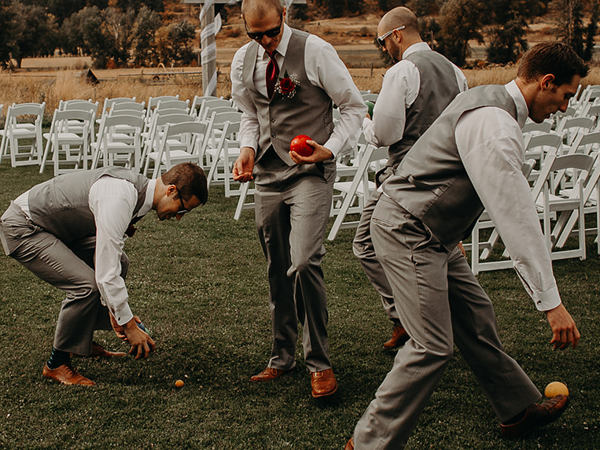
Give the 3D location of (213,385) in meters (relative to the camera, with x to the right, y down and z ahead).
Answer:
(-0.48, 0.91, 4.27)

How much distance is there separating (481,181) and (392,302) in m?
2.07

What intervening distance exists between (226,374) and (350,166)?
14.8 ft

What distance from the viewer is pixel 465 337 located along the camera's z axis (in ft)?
10.9

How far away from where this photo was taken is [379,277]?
4374 mm

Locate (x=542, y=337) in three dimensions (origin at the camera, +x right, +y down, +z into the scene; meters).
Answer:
(1.64, 0.76, 4.90)

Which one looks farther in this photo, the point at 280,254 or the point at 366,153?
the point at 366,153

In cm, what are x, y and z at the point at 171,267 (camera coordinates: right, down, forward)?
(-111, 37, 667)

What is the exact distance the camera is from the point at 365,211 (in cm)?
476

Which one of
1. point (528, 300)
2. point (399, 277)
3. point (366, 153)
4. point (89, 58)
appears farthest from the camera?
point (89, 58)

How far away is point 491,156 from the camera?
2671mm

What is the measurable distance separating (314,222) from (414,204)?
38.8 inches

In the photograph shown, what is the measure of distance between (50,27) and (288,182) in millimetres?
65147

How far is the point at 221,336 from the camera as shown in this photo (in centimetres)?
502

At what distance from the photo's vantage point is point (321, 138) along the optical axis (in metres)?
4.01

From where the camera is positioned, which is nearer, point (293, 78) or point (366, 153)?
point (293, 78)

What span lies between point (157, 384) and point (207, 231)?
12.7 feet

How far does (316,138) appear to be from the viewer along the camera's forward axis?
401 cm

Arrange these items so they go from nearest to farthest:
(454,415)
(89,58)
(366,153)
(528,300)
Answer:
(454,415) < (528,300) < (366,153) < (89,58)

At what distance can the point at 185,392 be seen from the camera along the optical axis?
4178 millimetres

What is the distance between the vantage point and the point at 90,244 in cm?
429

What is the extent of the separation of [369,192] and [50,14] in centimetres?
7255

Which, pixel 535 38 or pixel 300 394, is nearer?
pixel 300 394
